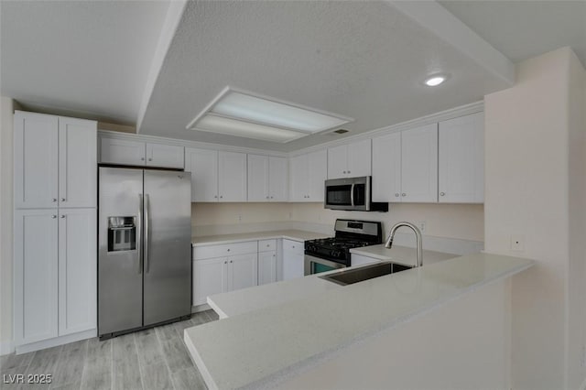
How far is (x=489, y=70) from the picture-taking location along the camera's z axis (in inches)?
62.4

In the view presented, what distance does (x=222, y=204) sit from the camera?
412 centimetres

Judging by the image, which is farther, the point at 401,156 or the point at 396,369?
the point at 401,156

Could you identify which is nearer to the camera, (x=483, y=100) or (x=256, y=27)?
(x=256, y=27)

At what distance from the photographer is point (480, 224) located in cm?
245

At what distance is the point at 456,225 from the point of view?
103 inches

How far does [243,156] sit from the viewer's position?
12.9ft

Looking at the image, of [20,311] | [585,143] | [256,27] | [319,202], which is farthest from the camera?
[319,202]

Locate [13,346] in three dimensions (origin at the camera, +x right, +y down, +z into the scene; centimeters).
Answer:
(-271, 147, 248)

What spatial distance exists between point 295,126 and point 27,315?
10.5 feet

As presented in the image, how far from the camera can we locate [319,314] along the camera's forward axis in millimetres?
978

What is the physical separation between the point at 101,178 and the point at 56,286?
1.14 metres

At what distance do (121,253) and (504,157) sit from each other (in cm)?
367

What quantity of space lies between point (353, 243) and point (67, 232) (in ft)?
10.2

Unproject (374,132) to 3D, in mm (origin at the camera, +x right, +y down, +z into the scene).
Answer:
(945, -731, 2980)

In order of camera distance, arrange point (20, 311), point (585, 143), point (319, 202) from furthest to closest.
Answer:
point (319, 202)
point (20, 311)
point (585, 143)

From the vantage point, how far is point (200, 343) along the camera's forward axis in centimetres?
77

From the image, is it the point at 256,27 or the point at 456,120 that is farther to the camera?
the point at 456,120

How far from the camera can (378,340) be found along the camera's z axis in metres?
1.13

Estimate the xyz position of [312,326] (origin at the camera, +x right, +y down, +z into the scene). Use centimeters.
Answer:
(7, 46, 89)

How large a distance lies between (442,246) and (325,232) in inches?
69.2

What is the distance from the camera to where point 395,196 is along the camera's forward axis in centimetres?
279

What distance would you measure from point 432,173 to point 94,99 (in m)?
3.33
